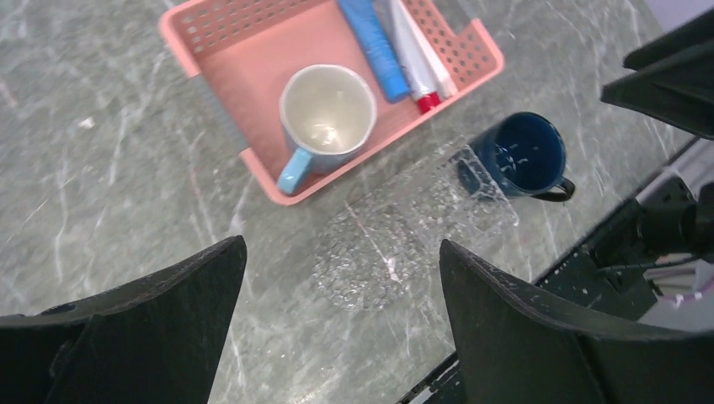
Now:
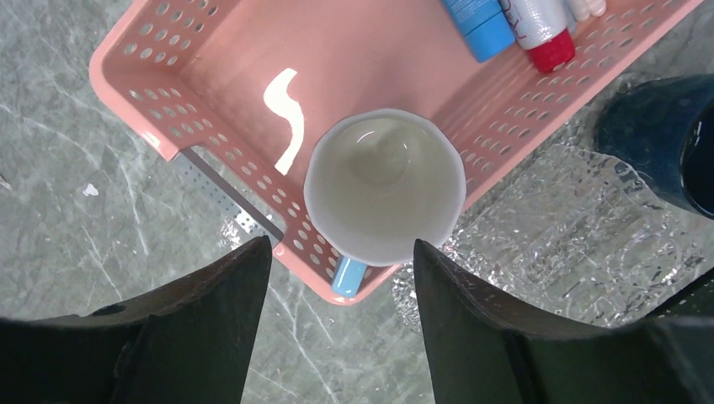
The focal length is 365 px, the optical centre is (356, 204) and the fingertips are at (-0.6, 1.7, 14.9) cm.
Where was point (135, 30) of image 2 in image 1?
[197, 9]
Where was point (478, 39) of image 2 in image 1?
[388, 84]
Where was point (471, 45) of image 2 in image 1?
[384, 88]
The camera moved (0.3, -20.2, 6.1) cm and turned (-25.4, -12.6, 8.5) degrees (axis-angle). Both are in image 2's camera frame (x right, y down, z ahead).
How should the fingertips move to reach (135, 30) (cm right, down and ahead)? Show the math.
In image 1: (197, 9)
Lens distortion: small
With the camera's turn undone = (197, 9) rotated by (25.4, 12.6, -8.5) degrees = (193, -212)
Shift in y = -212 - 30 = -242 px
Pixels from centre = -212 - 204 = -416 px
Depth = (focal length · move down - pixels from centre · move ahead) / shift = (365 · (-20.2) - (-416) · 6.1) / (-242) = (-7373 - (-2537.6)) / (-242) = -4835.4 / (-242) = 20.0 cm
Right of the camera ≈ -12.3 cm
Down from the camera ≈ -9.7 cm
Offset = (right, down, depth) - fingertips = (-12.3, -9.7, 20.0) - (-0.6, 1.7, 14.9) = (-11.7, -11.4, 5.1) cm
Between the fingers? no
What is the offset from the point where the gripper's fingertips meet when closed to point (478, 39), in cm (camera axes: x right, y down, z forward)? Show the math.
In image 1: (388, 84)
Lens distortion: small
With the camera's turn undone = (388, 84) rotated by (25.4, 12.6, -8.5) degrees = (457, -169)
Shift in y = -169 - 39 = -208 px
Pixels from centre = -169 - 204 = -373 px
Depth = (focal length · move down - pixels from centre · move ahead) / shift = (365 · (-20.2) - (-373) · 6.1) / (-208) = (-7373 - (-2275.3)) / (-208) = -5097.7 / (-208) = 24.5 cm
Right of the camera ≈ 8.3 cm
Down from the camera ≈ -11.2 cm
Offset = (right, down, depth) - fingertips = (8.3, -11.2, 24.5) - (-0.6, 1.7, 14.9) = (8.9, -12.9, 9.6) cm
Between the fingers? no
